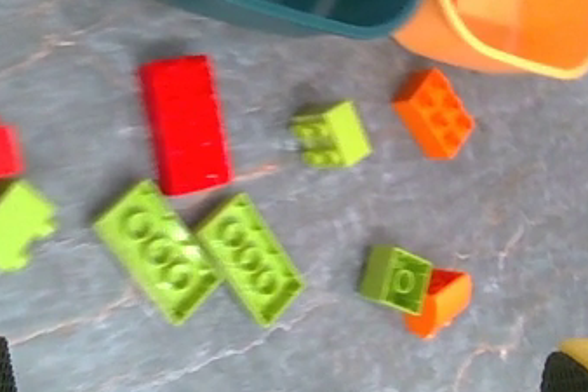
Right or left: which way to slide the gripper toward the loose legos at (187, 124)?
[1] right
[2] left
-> 2
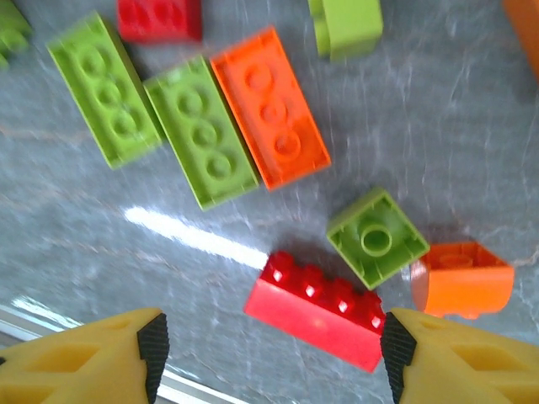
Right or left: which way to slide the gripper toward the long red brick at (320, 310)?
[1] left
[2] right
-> 2
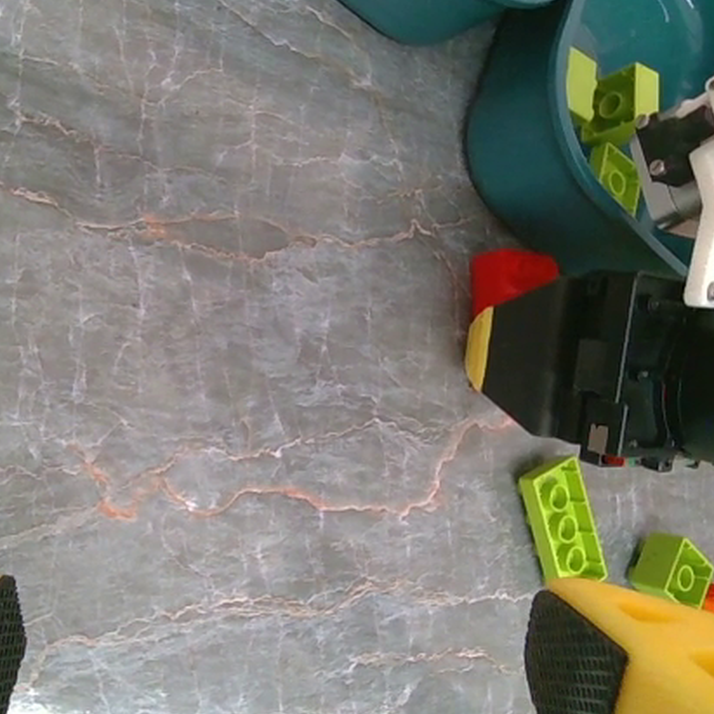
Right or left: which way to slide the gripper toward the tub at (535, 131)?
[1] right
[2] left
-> 1
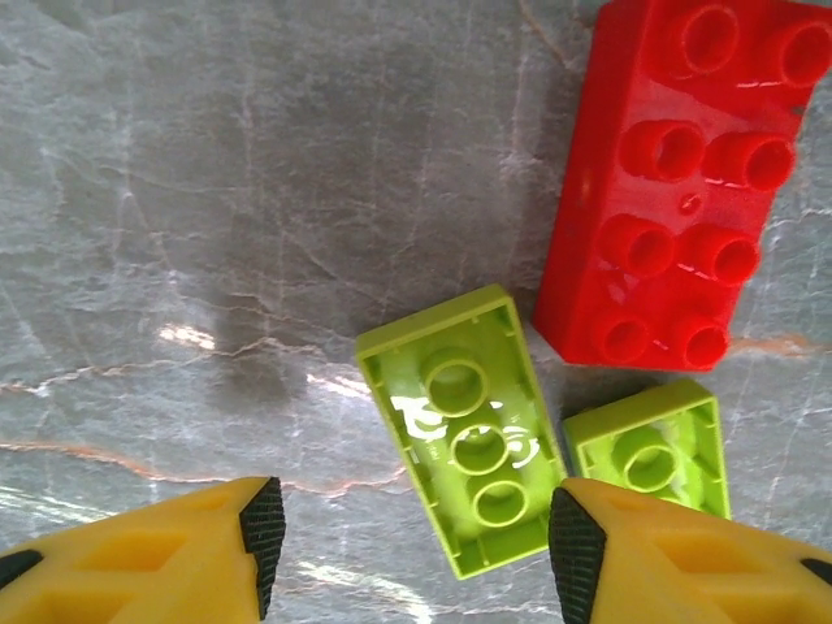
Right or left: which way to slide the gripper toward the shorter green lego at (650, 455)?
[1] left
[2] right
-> 2
